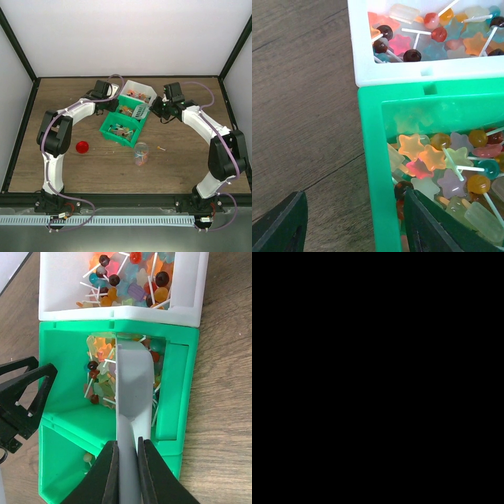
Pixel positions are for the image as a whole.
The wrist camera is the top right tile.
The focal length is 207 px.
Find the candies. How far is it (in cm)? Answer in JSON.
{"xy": [431, 158], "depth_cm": 15.4}
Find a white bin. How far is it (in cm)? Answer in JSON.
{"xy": [420, 73], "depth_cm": 10.1}
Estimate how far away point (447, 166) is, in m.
0.153
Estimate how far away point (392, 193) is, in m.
0.089
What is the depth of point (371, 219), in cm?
15.6
